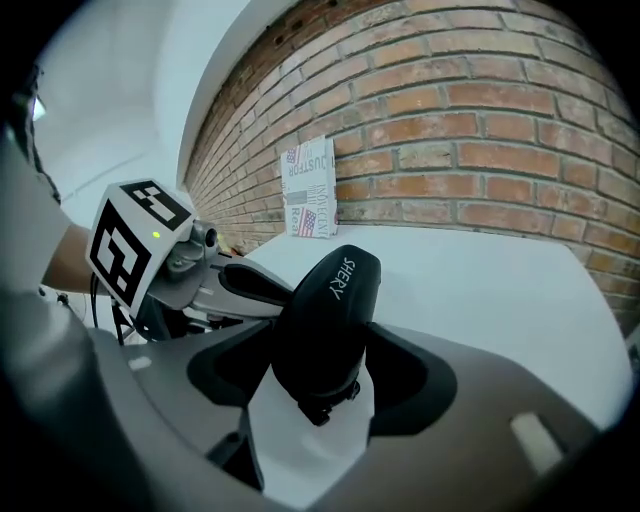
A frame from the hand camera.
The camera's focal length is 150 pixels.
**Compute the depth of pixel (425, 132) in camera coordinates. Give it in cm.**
21

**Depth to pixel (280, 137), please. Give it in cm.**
42

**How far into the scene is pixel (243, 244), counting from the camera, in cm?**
110

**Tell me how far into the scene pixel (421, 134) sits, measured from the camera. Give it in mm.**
220

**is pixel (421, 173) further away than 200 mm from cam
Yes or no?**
yes

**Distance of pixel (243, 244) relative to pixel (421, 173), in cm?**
117

